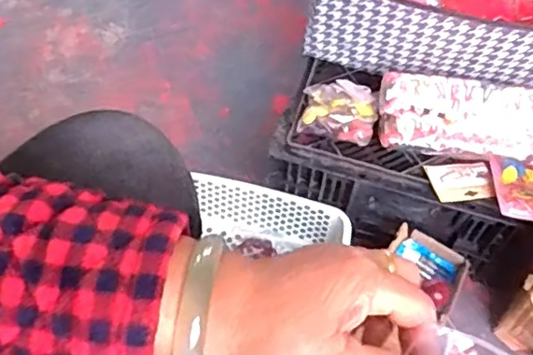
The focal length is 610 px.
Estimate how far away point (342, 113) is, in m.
0.79
